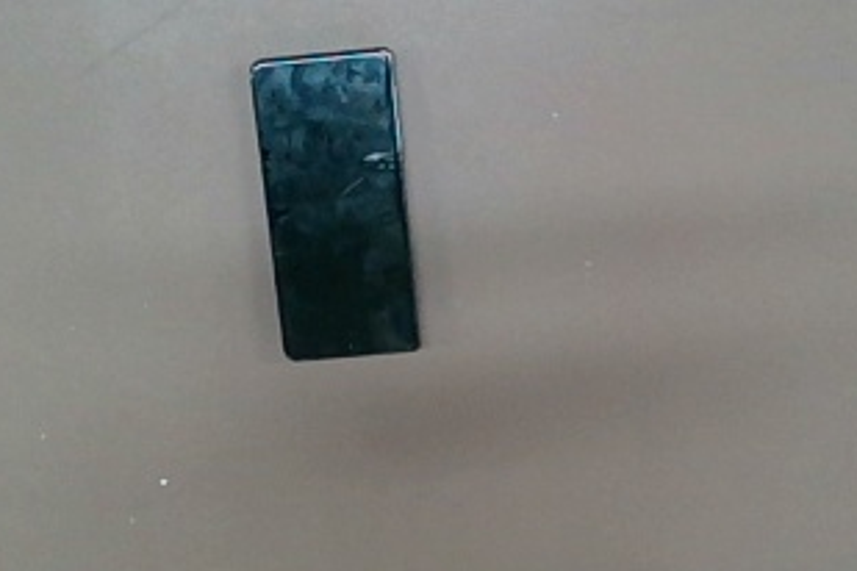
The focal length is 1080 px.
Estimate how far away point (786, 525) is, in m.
0.597
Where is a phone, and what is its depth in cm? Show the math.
Pixel: (325, 109)
Edge pixels: (320, 56), (352, 357)
Size in the image = √((352 - 320)² + (357 - 56)²) = 303 px
True size ≈ 15.6 cm
Depth = focal length · true size / size in the image = 1080 · 15.6 / 303 = 55.6 cm
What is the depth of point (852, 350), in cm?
58.0
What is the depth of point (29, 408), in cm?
57.6
